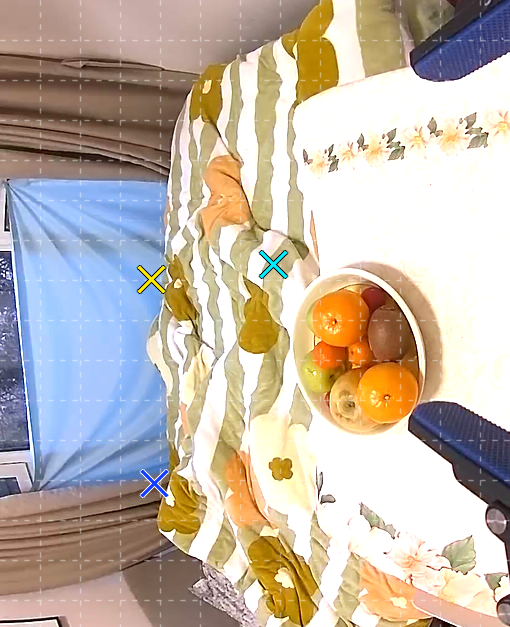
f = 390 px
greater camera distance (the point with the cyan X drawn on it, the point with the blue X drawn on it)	point with the blue X drawn on it
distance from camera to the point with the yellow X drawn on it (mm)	1621
